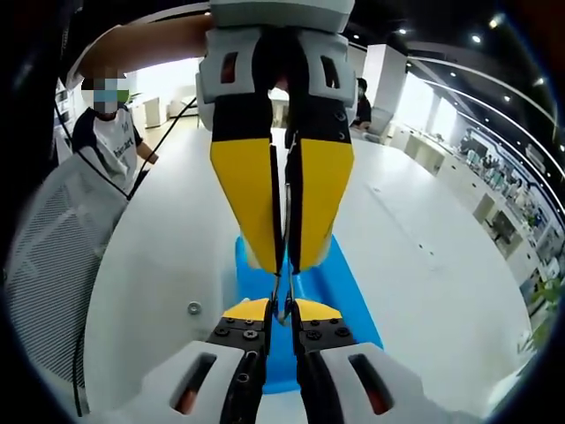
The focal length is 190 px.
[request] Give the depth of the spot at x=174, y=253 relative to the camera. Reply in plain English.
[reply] The camera sees the spot at x=174, y=253 at a depth of 9.1in.
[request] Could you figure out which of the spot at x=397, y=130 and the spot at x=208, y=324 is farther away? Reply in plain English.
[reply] Between the spot at x=397, y=130 and the spot at x=208, y=324, the greater distance from the camera belongs to the spot at x=397, y=130.
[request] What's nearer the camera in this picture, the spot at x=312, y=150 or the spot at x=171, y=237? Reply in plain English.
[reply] Of the spot at x=312, y=150 and the spot at x=171, y=237, the shallower in depth is the spot at x=312, y=150.
